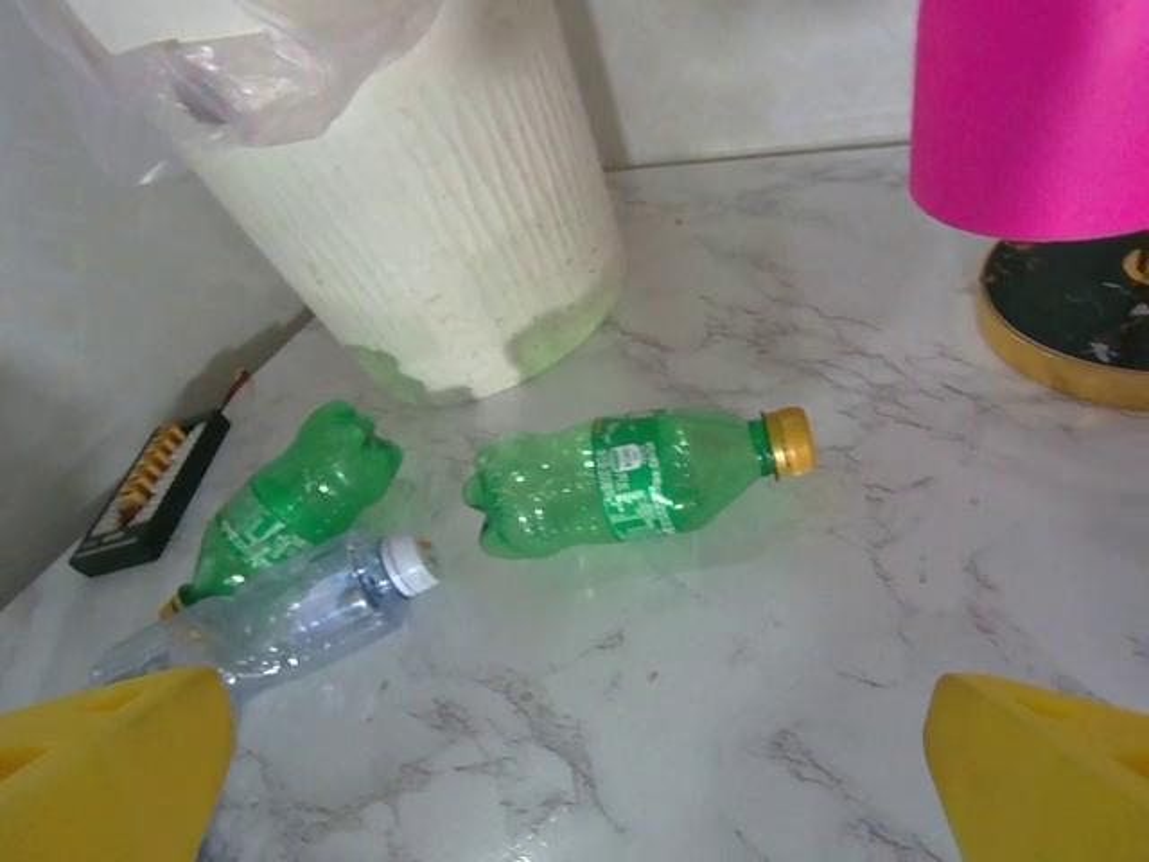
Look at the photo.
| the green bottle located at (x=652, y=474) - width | 54 mm |
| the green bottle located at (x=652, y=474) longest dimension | 156 mm |
